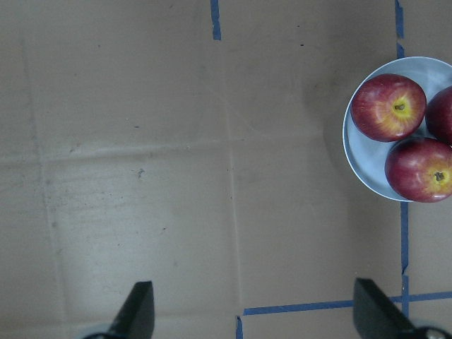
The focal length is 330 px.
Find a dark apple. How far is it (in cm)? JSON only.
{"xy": [438, 112], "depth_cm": 38.1}
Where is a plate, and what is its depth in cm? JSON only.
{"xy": [366, 153], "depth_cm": 42.0}
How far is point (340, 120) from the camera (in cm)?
42.8
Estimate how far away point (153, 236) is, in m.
0.442
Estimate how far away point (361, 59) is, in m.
0.420
